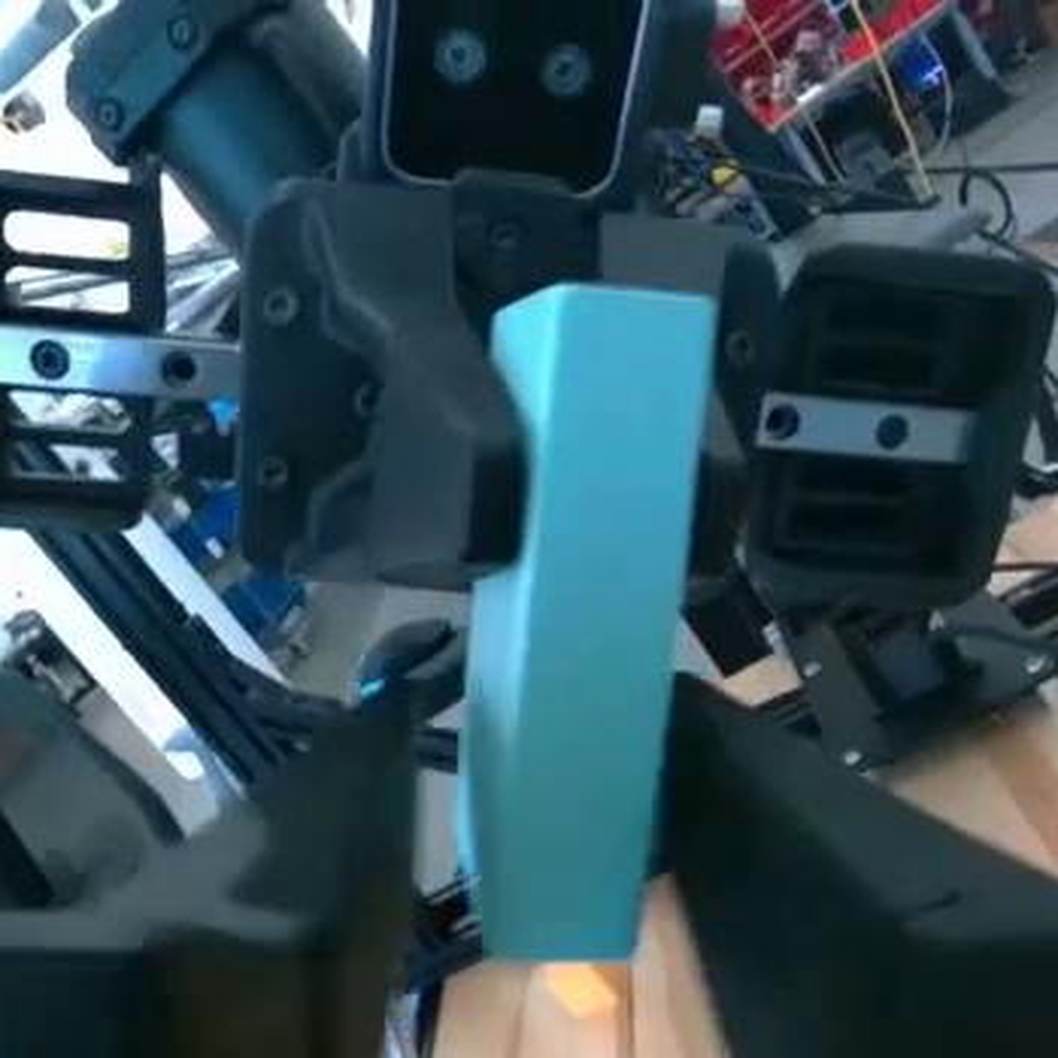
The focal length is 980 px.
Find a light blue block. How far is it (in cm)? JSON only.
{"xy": [598, 347], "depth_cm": 8.2}
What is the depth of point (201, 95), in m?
0.217
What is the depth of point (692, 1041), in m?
0.487
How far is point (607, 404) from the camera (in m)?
0.083
